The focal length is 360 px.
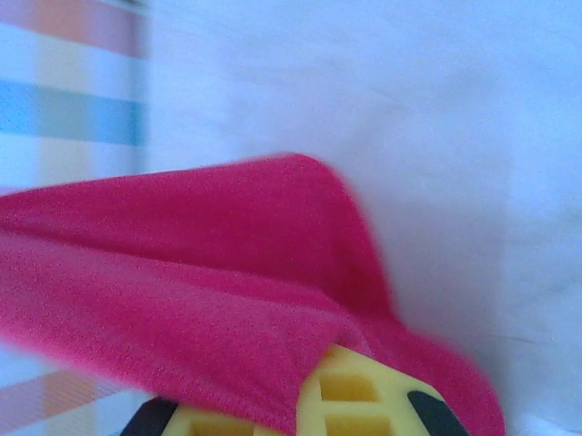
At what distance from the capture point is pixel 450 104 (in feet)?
0.824

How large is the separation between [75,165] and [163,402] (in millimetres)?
711

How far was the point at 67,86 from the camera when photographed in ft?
2.083

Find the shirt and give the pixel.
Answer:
(201,291)

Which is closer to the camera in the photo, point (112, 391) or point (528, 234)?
point (528, 234)

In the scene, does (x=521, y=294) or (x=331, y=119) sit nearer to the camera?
(x=521, y=294)

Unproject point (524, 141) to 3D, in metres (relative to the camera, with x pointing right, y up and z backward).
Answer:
(0.147, 0.048, -0.219)

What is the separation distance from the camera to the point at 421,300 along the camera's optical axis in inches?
10.74

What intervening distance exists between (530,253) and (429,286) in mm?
72

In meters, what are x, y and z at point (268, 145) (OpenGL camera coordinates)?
(-0.020, 0.083, -0.402)

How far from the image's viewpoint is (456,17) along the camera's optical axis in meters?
0.246

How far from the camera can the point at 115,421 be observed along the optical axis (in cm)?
74.6

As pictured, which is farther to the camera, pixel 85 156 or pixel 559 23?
pixel 85 156

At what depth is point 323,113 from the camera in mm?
340

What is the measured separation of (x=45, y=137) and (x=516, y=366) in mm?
731

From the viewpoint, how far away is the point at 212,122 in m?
0.492

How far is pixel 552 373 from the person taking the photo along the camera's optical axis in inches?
8.36

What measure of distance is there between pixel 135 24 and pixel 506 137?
28.81 inches
